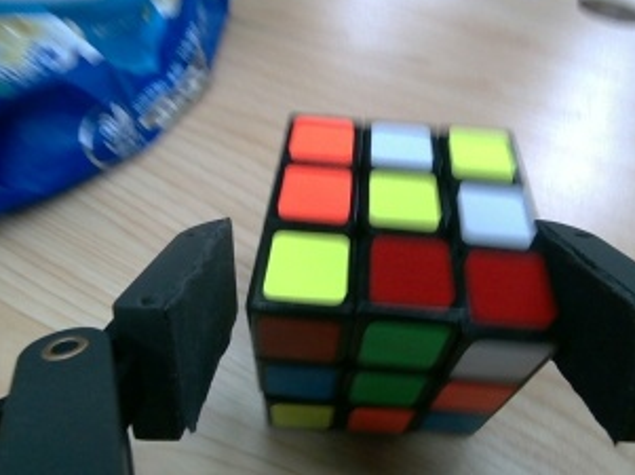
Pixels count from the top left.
Question: Because of the blue wet-wipe packet located at 55,58, which side of the frame is the risky lane, left or right?
Answer: Left

Question: Trimming a strip off just one side edge, which side, left or right, would you crop to cut out the blue wet-wipe packet located at 55,58 but keep the puzzle cube located at 401,307?
Answer: Left

